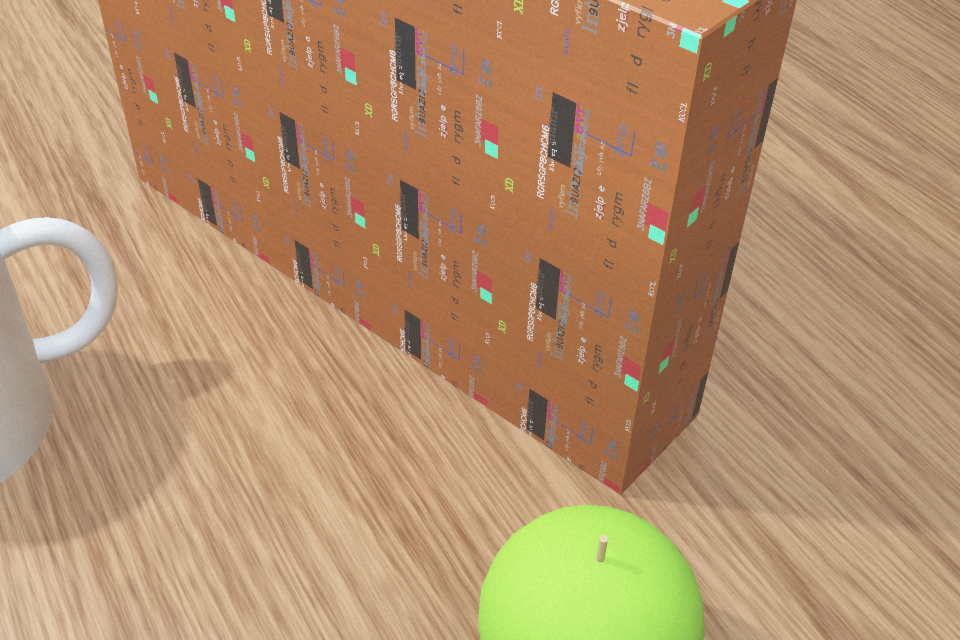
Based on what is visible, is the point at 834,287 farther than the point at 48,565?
Yes

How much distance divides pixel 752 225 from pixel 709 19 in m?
0.26

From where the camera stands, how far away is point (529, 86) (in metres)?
0.34

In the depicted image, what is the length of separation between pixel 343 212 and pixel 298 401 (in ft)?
0.26

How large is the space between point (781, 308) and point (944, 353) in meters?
0.07

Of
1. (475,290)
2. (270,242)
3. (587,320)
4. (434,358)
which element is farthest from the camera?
(270,242)

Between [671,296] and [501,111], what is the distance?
0.266ft

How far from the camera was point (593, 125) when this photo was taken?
0.34m

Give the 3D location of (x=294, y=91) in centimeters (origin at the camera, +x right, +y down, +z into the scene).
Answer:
(-7.1, -8.7, 43.0)

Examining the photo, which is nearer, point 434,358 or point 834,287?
point 434,358

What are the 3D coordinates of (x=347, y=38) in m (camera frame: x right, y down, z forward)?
(-0.046, -0.098, 0.391)

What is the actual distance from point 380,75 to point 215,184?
151 mm

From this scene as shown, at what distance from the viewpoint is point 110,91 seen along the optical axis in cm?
61.9

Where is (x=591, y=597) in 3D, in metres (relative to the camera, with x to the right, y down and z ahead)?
(0.032, 0.079, 0.322)

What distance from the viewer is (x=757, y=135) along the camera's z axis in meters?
0.36

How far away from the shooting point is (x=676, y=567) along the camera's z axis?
33.7 cm

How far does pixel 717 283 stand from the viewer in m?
0.40

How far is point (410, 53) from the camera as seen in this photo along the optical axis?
1.224ft

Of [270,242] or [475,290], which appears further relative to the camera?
[270,242]

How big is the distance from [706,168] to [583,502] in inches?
5.78

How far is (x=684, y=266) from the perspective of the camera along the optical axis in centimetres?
36.3

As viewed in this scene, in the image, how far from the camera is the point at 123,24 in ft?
1.61

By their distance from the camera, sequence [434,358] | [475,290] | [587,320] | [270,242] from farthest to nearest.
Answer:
[270,242], [434,358], [475,290], [587,320]
